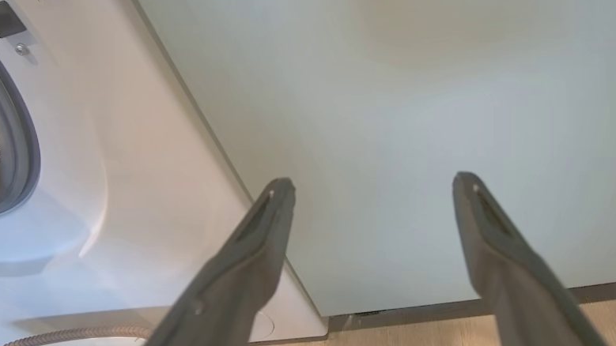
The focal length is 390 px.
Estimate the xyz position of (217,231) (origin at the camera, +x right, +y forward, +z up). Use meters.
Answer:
(-0.085, 0.394, -0.055)

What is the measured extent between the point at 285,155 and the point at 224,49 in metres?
0.096

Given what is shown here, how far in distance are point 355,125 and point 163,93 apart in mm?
139

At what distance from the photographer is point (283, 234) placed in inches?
3.84

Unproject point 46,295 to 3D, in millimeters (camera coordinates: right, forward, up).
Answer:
(-310, 521, -145)

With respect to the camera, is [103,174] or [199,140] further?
[103,174]

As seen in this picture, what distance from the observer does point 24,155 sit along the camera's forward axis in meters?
0.379

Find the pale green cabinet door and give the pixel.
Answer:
(463, 52)

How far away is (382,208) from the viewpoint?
34.6 centimetres

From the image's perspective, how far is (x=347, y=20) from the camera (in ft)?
0.760

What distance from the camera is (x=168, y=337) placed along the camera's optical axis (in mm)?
70

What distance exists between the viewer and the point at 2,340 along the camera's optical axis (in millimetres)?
648

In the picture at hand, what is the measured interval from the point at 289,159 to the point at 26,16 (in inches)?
8.10

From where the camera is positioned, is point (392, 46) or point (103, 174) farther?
point (103, 174)

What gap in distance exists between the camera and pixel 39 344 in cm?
53.5

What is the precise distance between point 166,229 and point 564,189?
1.212 ft

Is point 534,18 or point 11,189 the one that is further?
point 11,189

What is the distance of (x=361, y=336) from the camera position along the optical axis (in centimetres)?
54.5
